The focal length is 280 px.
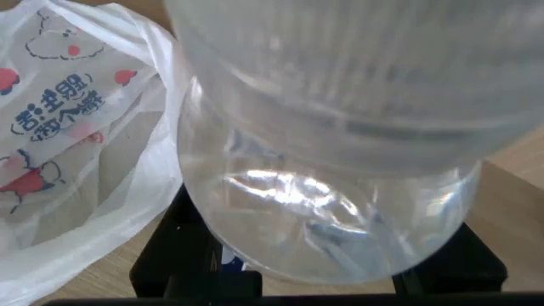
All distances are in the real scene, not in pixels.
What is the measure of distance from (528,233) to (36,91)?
0.749 meters

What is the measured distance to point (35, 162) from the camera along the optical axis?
1.107 feet

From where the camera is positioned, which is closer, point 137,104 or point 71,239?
point 71,239

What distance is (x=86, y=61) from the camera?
33.6cm

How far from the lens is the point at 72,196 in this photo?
0.339 metres

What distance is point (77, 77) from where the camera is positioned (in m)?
0.348

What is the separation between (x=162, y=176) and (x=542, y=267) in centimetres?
58.4

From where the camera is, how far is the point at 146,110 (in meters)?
0.354

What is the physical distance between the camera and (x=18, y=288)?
9.61 inches

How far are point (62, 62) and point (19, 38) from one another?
0.142ft

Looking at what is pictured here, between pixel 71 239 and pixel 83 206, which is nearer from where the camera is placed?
pixel 71 239

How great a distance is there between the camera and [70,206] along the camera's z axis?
0.334 metres

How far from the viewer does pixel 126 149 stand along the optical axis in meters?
0.357

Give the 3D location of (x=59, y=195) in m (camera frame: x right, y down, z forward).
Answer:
(-0.258, 0.055, 0.336)

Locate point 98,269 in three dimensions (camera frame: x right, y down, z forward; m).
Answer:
(-0.195, 0.134, 0.310)

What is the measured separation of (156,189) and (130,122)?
10.5 cm

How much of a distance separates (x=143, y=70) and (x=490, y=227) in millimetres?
570

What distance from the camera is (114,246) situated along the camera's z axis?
292mm

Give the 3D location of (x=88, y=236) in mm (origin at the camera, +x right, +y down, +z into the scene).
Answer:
(-180, 85, 272)

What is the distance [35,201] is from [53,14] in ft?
0.710
